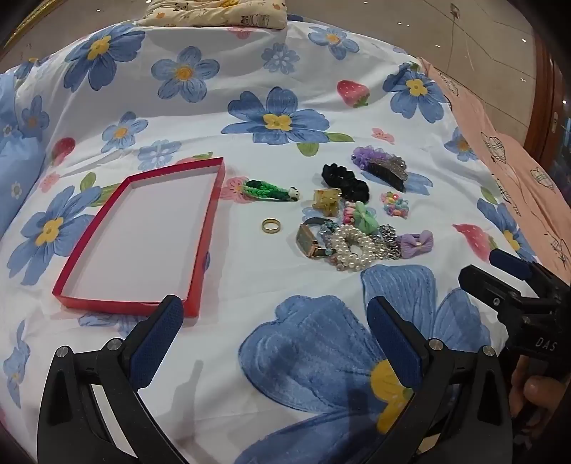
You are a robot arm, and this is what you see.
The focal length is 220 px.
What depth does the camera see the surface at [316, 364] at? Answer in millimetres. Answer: 140
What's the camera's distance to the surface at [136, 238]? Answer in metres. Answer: 0.267
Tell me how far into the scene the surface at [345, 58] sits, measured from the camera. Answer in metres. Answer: 0.513
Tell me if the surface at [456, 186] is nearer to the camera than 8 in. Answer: no
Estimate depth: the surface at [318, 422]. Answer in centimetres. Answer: 10.8
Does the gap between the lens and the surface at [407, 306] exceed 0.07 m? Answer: yes
